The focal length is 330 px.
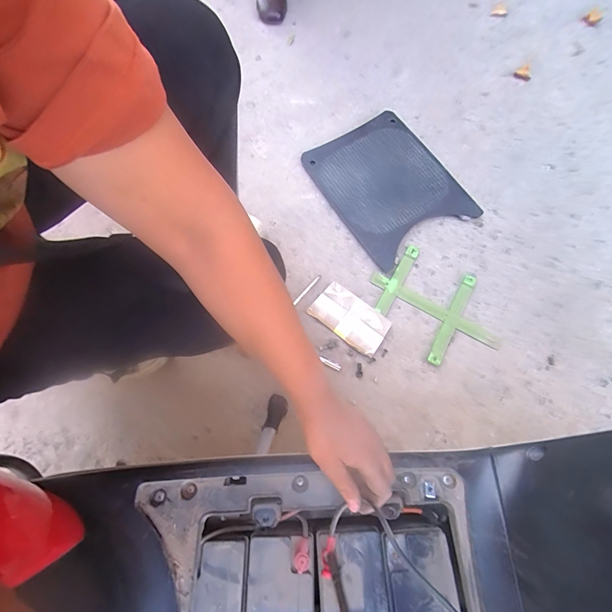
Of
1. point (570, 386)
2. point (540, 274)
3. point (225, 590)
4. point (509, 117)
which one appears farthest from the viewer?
point (509, 117)

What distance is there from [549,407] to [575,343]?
0.530 feet

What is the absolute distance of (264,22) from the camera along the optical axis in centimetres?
97.6

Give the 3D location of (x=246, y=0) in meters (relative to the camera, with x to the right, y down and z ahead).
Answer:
(-0.176, -0.909, 0.981)

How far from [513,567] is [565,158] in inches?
36.67

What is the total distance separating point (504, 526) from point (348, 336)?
0.433 m

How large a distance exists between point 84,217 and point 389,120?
0.842 meters

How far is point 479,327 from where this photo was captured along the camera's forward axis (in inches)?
28.97

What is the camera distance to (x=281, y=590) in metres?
0.361

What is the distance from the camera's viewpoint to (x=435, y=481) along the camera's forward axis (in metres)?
0.401

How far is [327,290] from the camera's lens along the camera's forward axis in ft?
2.495

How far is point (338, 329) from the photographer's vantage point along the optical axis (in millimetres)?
738

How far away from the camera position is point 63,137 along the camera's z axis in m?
0.183

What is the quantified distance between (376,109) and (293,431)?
0.870 m

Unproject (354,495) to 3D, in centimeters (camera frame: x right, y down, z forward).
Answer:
(5.5, 21.1, 36.3)

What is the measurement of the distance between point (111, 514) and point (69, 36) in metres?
0.419

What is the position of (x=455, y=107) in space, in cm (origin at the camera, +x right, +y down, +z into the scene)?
(41.1, -54.5, 89.3)

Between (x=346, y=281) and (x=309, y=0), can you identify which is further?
(x=309, y=0)

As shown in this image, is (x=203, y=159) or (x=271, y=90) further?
(x=271, y=90)

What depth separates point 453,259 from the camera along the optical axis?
31.20 inches

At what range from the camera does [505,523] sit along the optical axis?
0.354 metres

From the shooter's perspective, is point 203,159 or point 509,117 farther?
point 509,117

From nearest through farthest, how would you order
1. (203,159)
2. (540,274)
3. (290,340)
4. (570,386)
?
(203,159)
(290,340)
(570,386)
(540,274)
